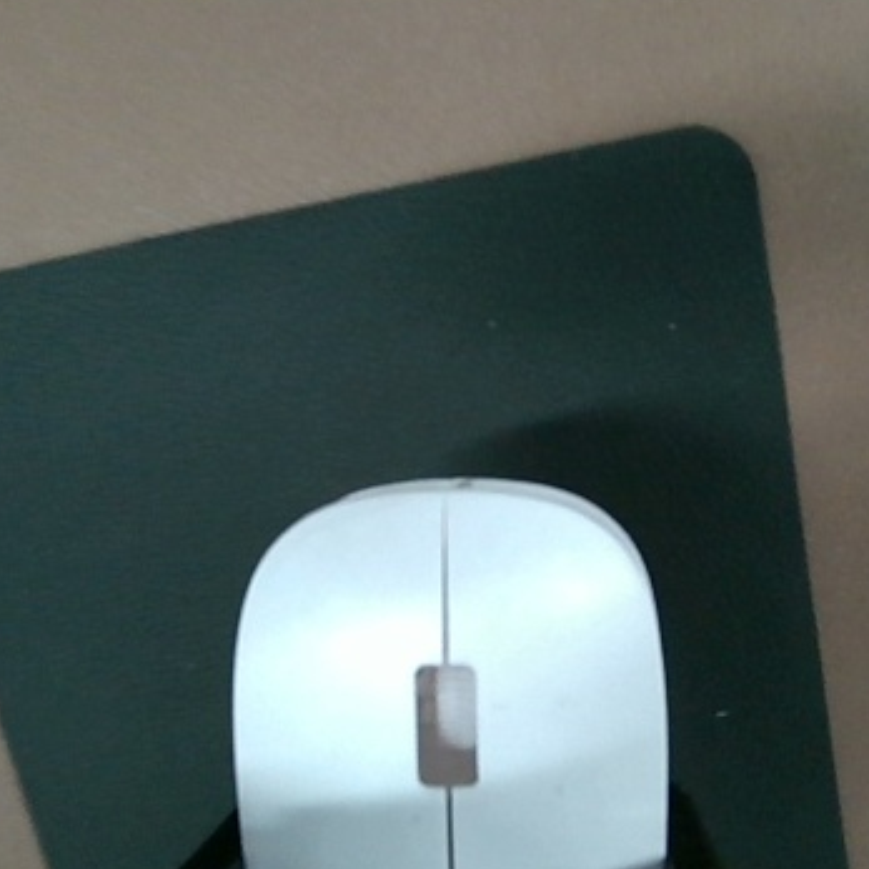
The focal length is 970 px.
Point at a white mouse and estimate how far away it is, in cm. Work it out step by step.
Location: (452, 697)
Edge pixels: (239, 782), (664, 782)
Size in the image = 664 - 239 = 425 px
Actual size ~ 5.5 cm
Distance from the camera = focal length * actual size / size in the image = 970 * 5.5 / 425 = 12.6 cm
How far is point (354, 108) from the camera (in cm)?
17.0
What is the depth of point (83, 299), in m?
0.178
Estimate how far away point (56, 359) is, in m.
0.180
